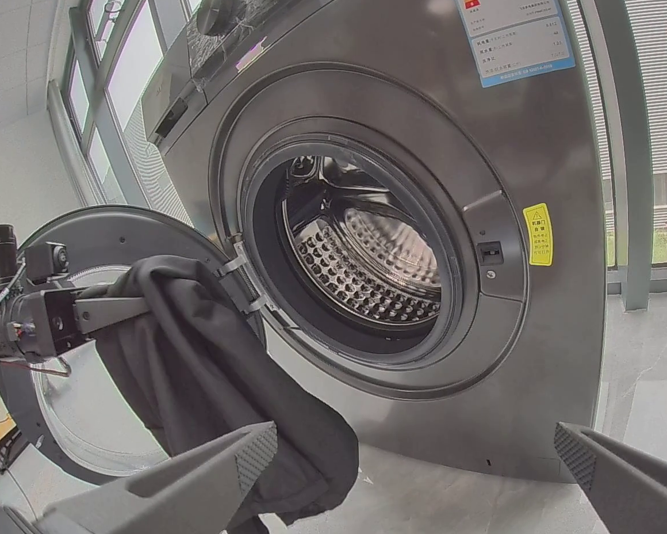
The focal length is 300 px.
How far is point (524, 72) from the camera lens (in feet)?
0.499

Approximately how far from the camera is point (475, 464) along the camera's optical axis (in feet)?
1.404

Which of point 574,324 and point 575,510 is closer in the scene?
point 574,324

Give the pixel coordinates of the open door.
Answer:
(121, 237)

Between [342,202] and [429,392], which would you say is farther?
[342,202]

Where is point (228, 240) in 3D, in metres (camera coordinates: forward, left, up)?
(0.495, 0.173, 0.044)

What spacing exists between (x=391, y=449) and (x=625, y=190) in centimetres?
80.3

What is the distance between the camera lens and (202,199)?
475 millimetres

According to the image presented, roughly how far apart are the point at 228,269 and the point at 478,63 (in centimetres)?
43.3

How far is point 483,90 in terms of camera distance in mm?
176

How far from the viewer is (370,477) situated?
0.559 m

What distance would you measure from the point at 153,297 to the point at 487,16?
33.2 cm

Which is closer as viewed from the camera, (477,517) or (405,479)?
(477,517)

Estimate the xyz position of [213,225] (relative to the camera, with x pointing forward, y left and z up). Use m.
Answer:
(0.495, 0.201, 0.067)

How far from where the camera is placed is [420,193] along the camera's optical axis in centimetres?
25.5

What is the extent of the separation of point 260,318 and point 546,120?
48.4cm

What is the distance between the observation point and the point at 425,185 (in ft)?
0.832

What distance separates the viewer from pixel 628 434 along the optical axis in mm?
328
